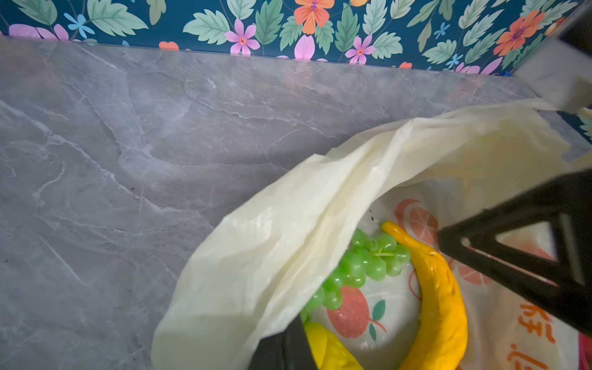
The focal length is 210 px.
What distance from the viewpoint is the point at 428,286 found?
202mm

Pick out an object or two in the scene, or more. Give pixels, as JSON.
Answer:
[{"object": "bag", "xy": [319, 224]}]

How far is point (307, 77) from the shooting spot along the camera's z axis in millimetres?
371

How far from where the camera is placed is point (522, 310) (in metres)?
0.157

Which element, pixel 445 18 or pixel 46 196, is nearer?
pixel 46 196

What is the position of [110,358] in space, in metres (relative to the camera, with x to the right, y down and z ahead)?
(-0.128, 0.118, 0.152)

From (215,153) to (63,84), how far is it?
0.225 meters

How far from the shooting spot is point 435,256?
206mm

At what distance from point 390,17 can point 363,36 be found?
5.3 centimetres

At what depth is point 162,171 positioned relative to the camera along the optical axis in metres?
0.233

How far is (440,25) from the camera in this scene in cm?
42.4

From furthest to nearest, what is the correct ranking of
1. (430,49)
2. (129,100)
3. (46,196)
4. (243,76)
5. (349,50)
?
(430,49) > (349,50) > (243,76) > (129,100) > (46,196)

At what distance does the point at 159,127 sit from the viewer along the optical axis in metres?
0.262

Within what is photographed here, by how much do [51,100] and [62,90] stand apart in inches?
0.80

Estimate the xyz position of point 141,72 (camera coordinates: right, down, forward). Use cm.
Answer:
(-21.1, -15.8, 30.7)

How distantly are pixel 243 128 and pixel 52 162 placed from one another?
0.205 metres

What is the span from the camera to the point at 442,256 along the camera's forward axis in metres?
0.207

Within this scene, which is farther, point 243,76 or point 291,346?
point 243,76
